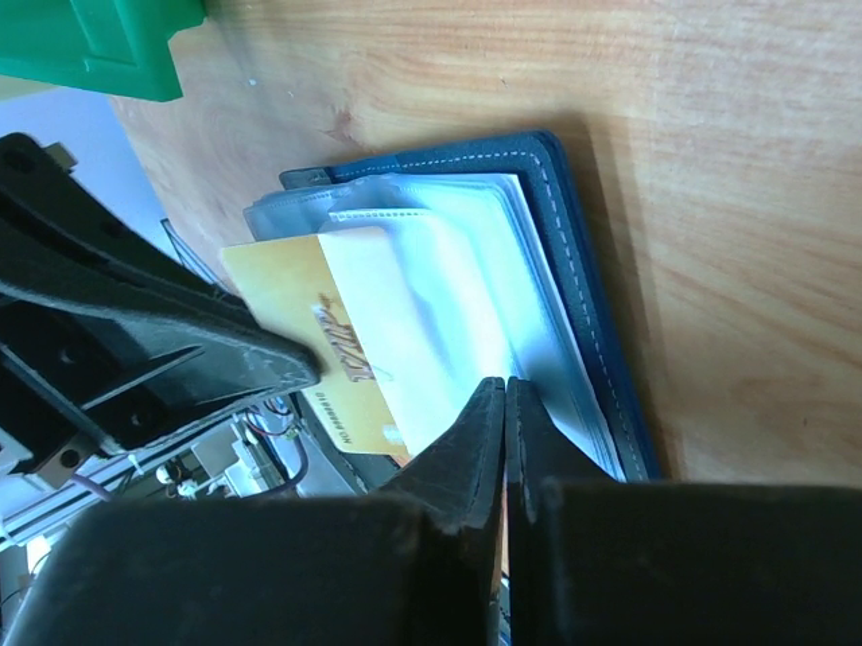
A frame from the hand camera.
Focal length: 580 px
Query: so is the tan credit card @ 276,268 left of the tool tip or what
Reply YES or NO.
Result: YES
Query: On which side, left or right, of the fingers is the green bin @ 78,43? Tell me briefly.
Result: To bring the tool in line with the green bin @ 78,43, nudge it left.
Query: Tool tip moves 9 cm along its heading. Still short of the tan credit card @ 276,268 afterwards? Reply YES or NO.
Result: NO
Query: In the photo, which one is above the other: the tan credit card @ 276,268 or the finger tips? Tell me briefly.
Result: The tan credit card @ 276,268 appears above the finger tips in the photo.
